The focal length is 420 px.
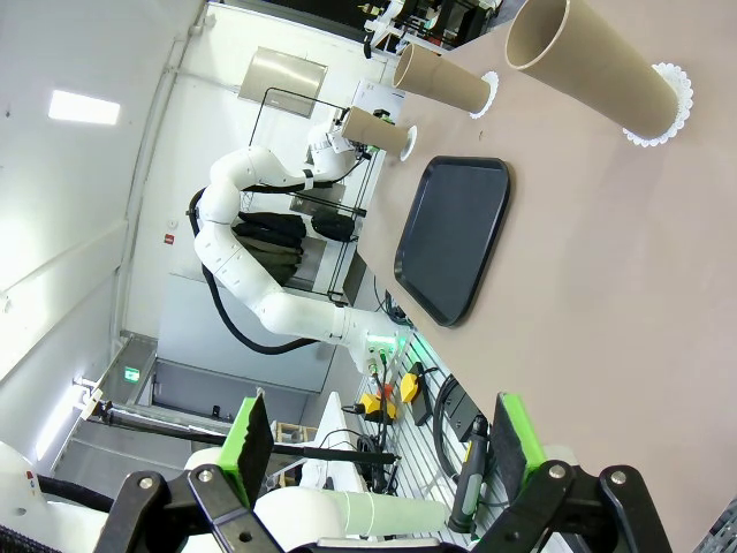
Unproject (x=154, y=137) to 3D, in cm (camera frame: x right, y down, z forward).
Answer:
(-215.1, -151.3, 362.4)

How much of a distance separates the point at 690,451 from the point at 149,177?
4.543 metres

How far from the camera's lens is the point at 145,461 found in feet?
9.133

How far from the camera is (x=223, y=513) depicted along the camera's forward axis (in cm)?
8.2

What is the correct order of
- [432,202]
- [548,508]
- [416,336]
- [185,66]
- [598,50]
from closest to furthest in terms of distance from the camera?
1. [548,508]
2. [598,50]
3. [432,202]
4. [416,336]
5. [185,66]

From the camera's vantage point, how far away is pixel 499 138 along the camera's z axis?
23.65 inches

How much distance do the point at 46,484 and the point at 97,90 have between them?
9.781 ft

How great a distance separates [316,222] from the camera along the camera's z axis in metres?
4.025

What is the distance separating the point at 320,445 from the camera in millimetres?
1358

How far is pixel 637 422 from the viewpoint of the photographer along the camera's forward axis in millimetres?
282

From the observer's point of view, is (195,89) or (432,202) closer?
(432,202)

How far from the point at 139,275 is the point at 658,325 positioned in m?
4.666

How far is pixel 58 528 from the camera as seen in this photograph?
0.889 feet

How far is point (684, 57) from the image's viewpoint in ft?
0.894

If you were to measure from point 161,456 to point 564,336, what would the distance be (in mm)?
3432

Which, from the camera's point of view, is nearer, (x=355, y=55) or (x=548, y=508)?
(x=548, y=508)

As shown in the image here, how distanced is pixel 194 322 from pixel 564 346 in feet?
14.543

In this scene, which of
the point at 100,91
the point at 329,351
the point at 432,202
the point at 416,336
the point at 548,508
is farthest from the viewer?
the point at 329,351

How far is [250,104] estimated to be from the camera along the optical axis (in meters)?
3.837

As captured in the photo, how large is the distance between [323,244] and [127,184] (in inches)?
83.91

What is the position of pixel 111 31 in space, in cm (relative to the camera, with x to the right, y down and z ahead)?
(-178.2, -177.2, 208.9)

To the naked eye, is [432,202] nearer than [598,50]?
No

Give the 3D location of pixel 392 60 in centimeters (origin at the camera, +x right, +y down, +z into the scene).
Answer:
(24.0, -242.7, 399.7)
